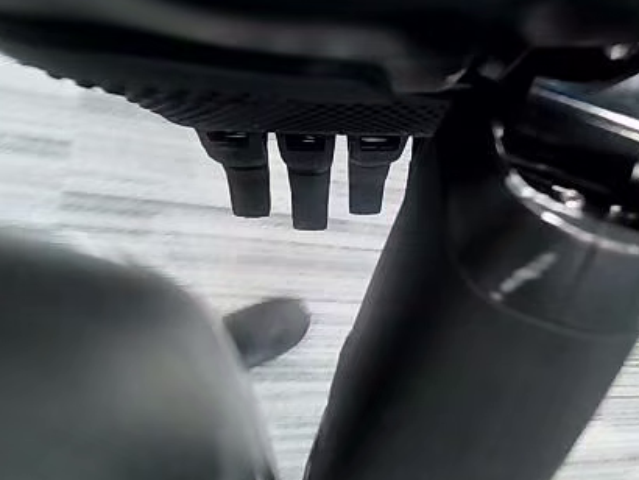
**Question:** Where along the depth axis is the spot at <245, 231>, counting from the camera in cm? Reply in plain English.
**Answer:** I'd say 56.9 centimeters.

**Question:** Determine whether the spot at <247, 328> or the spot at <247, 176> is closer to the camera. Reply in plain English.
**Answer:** That's the spot at <247, 176>.

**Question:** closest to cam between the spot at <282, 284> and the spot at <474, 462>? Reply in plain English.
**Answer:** Closer: the spot at <474, 462>

